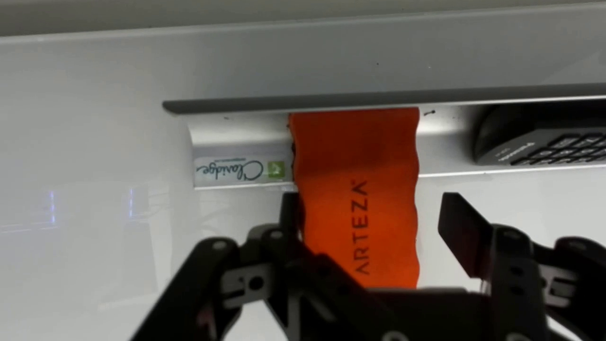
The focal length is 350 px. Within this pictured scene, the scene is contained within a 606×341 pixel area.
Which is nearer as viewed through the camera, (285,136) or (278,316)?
(278,316)

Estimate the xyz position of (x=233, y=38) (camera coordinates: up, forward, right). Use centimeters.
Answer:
(7.9, 20.6, -4.3)

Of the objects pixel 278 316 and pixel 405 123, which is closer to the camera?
pixel 278 316

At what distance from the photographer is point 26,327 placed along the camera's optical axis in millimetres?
222

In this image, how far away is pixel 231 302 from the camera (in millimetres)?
115

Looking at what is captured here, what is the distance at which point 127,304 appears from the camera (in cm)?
22.2

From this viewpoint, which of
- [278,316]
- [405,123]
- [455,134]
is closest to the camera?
[278,316]

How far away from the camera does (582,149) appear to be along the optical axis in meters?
0.17

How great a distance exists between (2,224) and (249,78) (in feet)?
0.56

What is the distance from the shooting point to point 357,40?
211 millimetres

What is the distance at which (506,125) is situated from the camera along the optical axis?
0.16m

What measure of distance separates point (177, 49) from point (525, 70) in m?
0.21

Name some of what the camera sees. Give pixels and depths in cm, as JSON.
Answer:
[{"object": "metal tray", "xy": [445, 156], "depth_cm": 19.8}, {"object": "orange eraser", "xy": [362, 151], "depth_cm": 15.0}]

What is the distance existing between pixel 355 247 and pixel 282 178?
0.06 meters

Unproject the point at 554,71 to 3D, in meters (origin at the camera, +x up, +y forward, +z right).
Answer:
(0.063, 0.219, 0.157)

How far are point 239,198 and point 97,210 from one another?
85 mm

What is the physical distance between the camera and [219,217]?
0.687 ft

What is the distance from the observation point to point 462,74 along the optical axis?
0.702 ft
